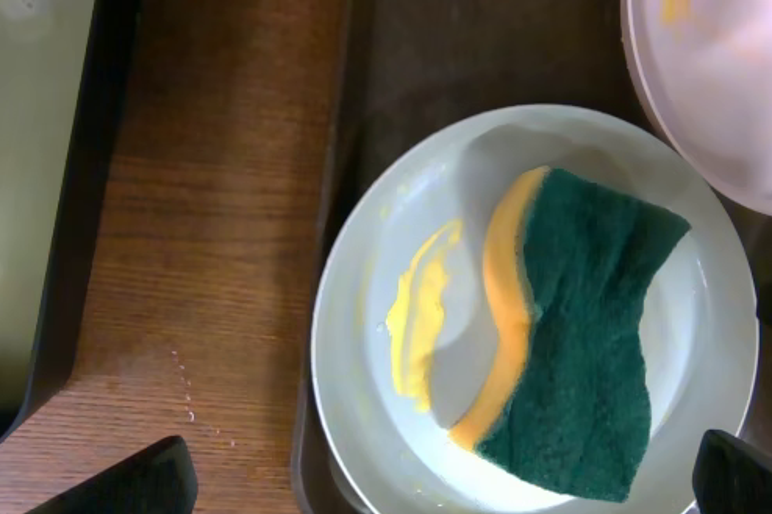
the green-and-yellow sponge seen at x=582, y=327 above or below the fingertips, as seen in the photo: above
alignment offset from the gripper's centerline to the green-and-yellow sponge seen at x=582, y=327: 49 mm to the right; 23 mm down
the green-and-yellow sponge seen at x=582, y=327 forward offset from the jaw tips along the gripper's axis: 87 mm
